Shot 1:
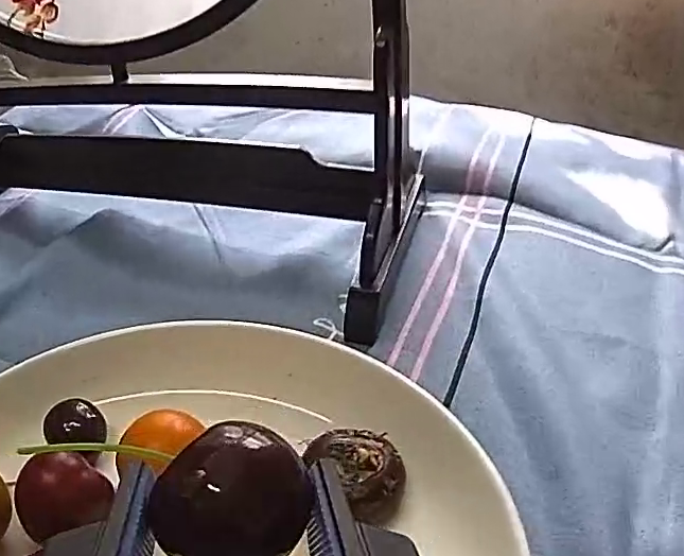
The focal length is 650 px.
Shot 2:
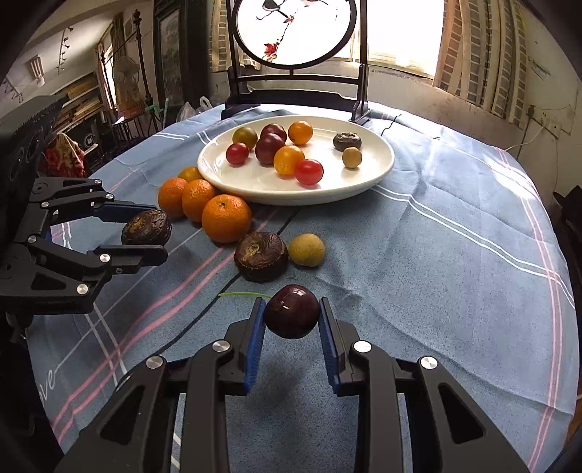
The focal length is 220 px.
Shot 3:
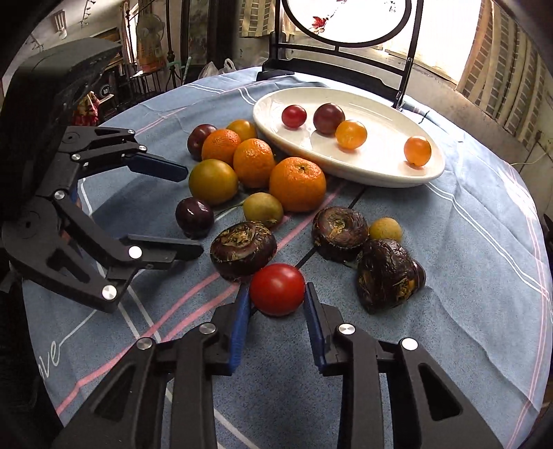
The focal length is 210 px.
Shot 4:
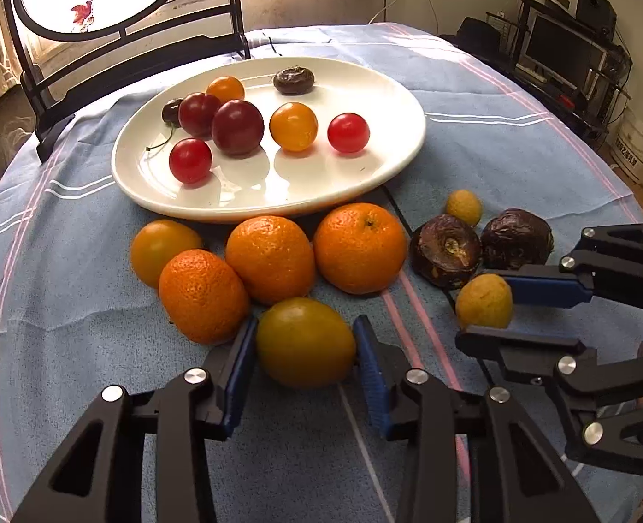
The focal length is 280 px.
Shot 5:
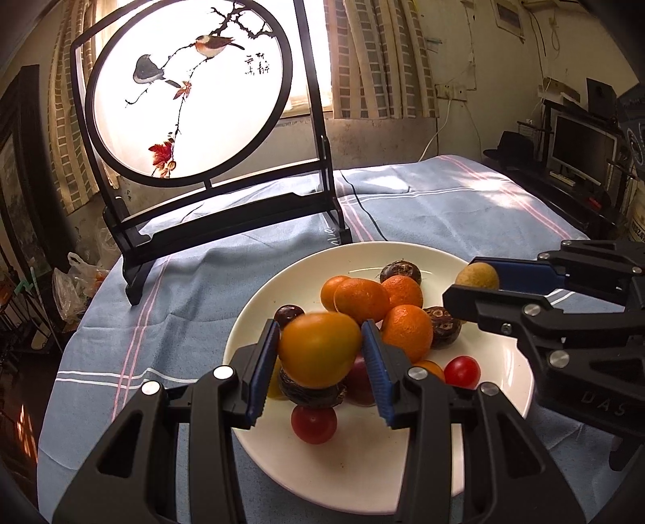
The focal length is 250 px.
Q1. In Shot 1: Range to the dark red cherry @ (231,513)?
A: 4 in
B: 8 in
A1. A

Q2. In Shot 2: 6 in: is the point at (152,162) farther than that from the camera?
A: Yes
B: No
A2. A

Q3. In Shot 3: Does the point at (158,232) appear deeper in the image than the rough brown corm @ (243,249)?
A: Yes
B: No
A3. A

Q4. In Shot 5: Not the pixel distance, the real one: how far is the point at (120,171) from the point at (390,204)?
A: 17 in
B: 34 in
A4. A

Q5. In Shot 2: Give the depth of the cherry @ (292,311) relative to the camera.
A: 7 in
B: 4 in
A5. B

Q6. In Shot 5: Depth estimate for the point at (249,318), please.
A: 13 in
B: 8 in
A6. B

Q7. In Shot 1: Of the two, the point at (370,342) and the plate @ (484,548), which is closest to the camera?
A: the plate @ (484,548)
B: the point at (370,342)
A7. A

